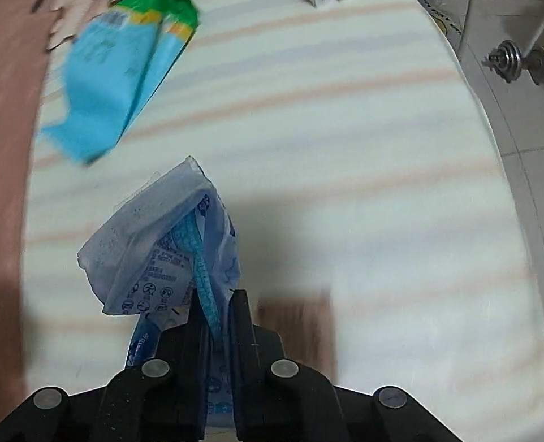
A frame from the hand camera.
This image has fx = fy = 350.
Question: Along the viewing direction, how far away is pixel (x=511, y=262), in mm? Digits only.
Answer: 212

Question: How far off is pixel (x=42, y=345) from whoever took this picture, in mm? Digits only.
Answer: 249

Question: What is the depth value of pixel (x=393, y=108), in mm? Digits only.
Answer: 252

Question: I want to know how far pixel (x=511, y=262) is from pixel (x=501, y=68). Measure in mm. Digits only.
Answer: 1144

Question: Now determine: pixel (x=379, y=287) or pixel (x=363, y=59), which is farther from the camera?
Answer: pixel (x=363, y=59)

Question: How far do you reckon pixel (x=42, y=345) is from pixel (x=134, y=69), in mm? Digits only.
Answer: 267

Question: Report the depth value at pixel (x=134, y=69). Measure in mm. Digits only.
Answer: 276

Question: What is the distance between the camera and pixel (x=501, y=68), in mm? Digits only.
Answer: 961

